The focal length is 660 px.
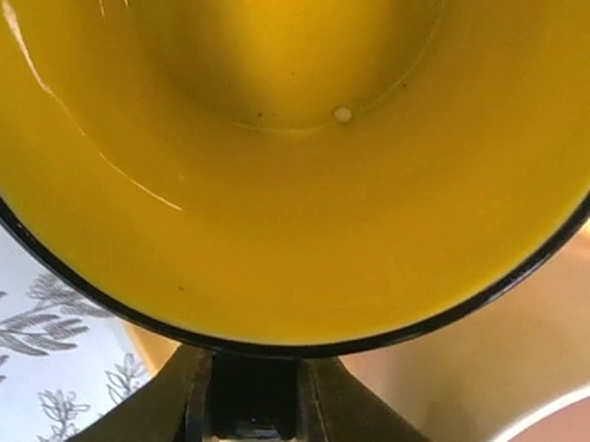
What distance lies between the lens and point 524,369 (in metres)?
0.120

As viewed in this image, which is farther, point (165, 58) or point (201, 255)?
point (165, 58)

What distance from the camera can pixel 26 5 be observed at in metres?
0.093

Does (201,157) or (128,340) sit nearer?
(201,157)

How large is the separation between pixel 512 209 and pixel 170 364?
59 mm

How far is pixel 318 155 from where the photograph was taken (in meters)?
0.136

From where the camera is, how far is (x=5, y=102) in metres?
0.084

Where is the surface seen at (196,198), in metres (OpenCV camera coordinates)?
(-0.017, -0.004, 0.113)

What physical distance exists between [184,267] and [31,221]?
0.078ft

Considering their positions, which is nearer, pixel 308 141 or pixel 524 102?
pixel 524 102

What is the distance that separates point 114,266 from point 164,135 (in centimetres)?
4.2

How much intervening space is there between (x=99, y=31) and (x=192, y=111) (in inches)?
1.11

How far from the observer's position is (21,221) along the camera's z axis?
79 millimetres

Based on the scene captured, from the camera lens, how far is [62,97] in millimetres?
99

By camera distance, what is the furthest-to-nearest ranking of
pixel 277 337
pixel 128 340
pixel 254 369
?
1. pixel 128 340
2. pixel 254 369
3. pixel 277 337

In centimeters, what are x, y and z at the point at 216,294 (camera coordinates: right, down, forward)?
(-1.1, 1.1, 9.5)

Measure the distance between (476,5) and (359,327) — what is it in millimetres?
66

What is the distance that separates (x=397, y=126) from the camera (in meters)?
0.129

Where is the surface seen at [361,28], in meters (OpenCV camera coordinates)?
(0.014, -0.042, 0.145)

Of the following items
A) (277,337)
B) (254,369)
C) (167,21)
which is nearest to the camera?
(277,337)

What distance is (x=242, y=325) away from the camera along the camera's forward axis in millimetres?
92

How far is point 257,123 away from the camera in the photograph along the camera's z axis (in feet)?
0.485

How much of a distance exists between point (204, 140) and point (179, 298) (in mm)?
50
